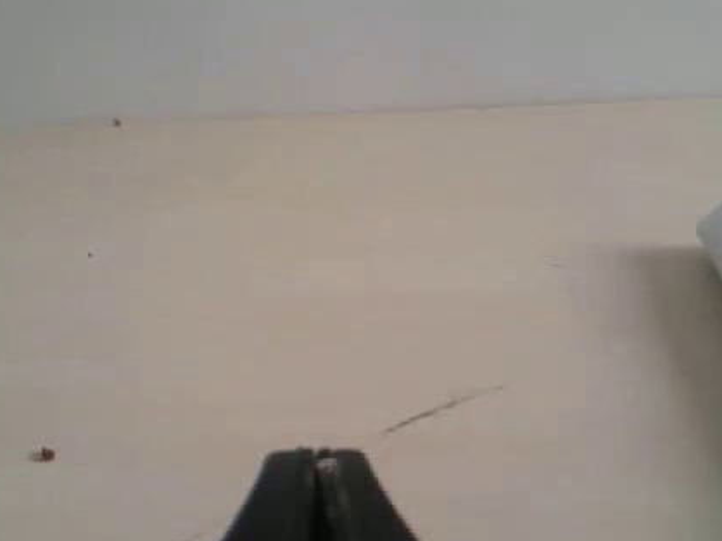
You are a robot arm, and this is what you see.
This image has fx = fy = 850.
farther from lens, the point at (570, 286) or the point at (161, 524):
the point at (570, 286)
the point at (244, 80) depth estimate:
66.8cm
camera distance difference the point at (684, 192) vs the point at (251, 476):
18.8cm
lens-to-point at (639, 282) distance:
47.4cm
